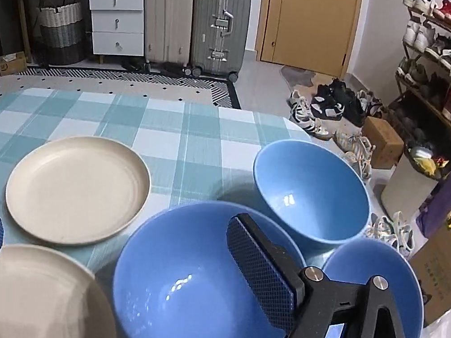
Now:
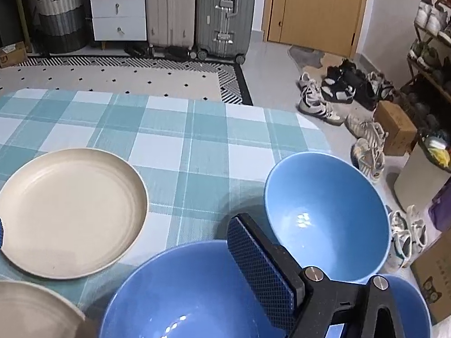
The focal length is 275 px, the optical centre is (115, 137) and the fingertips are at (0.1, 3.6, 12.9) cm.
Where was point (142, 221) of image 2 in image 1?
[144, 199]
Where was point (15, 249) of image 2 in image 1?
[27, 219]
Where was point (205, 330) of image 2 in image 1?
[207, 292]
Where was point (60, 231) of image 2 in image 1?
[69, 205]
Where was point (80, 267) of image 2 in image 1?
[88, 234]
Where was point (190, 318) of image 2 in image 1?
[191, 280]
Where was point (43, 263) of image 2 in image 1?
[53, 230]
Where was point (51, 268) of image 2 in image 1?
[61, 235]
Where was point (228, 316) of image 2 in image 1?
[227, 281]
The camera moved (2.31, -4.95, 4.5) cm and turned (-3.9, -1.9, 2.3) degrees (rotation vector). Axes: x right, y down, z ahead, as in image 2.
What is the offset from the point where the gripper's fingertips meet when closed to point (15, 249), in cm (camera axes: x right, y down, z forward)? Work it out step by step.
Same point in image 1: (27, 219)
Lens distortion: too large to triangulate
Depth by eye ≈ 31.4 cm
Right of the camera ≈ -12.8 cm
Down from the camera ≈ 14.4 cm
From the fingertips = (right, down, depth) - fingertips = (-12.8, 14.4, 31.4) - (0.1, 3.6, 12.9) = (-12.9, 10.8, 18.5) cm
Between the fingers? no
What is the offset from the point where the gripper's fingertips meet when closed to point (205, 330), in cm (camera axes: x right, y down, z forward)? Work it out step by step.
Same point in image 1: (207, 292)
Lens distortion: too large to triangulate
Depth by eye ≈ 22.5 cm
Right of the camera ≈ 9.5 cm
Down from the camera ≈ 20.3 cm
From the fingertips = (right, down, depth) - fingertips = (9.5, 20.3, 22.5) - (0.1, 3.6, 12.9) = (9.4, 16.7, 9.6) cm
Between the fingers? no
